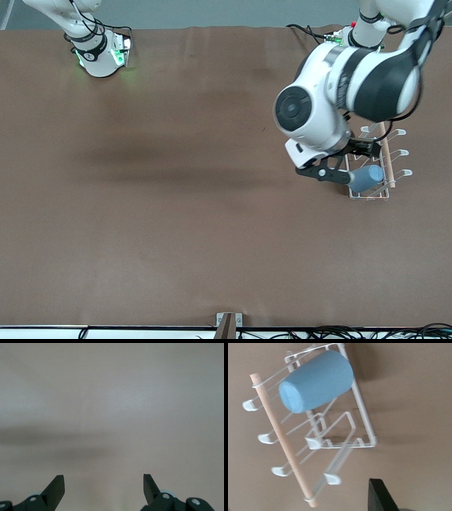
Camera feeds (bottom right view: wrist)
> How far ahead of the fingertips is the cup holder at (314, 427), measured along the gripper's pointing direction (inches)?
17
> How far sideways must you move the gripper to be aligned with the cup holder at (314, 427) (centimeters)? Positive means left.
-2
